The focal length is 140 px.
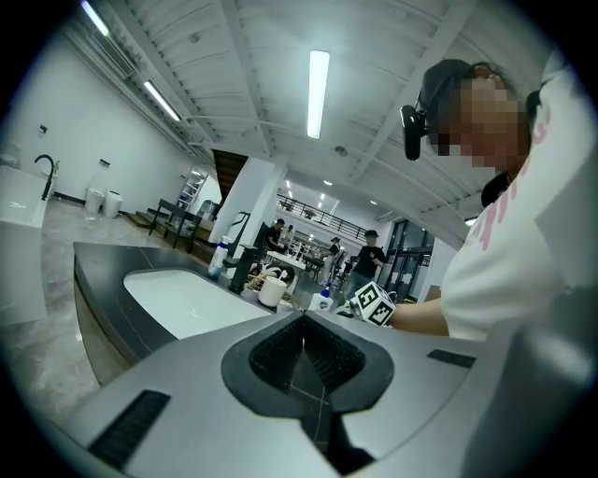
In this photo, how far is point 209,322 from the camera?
0.915ft

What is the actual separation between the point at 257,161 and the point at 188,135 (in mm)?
2398

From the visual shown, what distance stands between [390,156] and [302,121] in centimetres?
149.4

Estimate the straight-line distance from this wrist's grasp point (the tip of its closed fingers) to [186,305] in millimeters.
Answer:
373

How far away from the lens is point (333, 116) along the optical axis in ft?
5.140

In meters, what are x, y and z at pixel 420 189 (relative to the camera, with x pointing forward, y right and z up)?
(2.035, 2.201, 0.957)

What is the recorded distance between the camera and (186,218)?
234.4 cm

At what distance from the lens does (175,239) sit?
2252mm

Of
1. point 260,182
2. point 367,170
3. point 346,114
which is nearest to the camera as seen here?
point 346,114

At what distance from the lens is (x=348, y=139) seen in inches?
74.04

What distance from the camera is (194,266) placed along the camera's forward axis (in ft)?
1.728

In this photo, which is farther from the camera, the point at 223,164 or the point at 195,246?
the point at 223,164

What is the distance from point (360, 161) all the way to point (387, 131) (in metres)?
0.921

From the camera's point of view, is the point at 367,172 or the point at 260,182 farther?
the point at 260,182

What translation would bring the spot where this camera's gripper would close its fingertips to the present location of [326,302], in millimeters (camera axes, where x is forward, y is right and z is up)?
(355, 82, -160)

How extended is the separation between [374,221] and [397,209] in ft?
7.071

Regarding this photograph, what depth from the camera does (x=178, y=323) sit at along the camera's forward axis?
0.720 feet

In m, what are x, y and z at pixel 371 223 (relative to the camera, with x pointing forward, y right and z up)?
(4.717, 2.528, 0.628)

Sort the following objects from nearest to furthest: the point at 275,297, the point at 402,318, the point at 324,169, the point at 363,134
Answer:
the point at 402,318
the point at 275,297
the point at 363,134
the point at 324,169

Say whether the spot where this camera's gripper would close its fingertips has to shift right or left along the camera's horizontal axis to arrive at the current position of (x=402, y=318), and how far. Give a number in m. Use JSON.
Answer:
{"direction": "right", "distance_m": 0.243}

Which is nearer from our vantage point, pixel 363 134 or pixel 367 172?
pixel 363 134

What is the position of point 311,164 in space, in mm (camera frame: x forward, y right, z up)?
(2765, 231, 1620)

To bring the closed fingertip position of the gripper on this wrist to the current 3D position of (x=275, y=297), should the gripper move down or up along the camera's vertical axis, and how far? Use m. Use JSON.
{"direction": "down", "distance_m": 0.152}

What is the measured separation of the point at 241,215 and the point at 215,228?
2.179 ft

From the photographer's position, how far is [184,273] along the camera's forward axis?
43.7 centimetres

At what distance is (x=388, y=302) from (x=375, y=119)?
7.019ft

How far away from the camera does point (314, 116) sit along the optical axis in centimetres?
138.7
